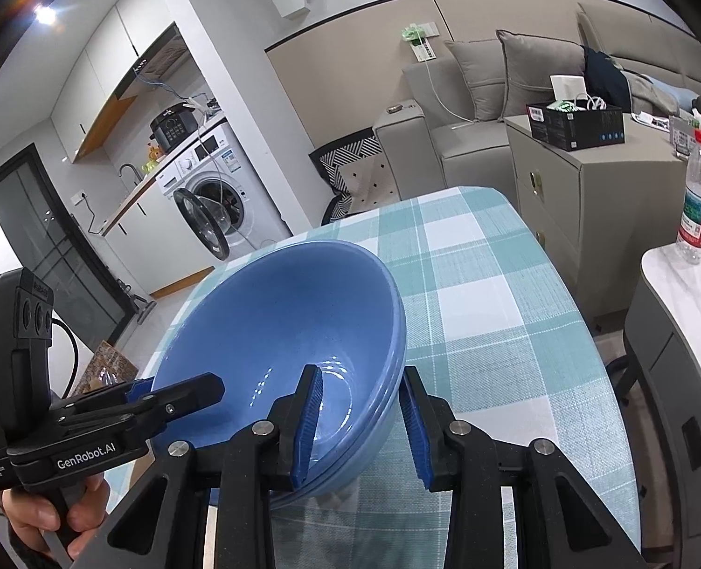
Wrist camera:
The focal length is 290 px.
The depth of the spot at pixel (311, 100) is 58.8 inches.
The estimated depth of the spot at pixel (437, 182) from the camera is 38.5 inches.
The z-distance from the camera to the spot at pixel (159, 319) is 75.1 inches.
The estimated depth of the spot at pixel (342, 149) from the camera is 65.3 inches.
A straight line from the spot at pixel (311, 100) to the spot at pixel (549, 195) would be 60.3 inches long.
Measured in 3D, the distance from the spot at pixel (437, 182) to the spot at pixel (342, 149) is 35.6 inches.
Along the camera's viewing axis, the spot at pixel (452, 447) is 2.7 inches out.
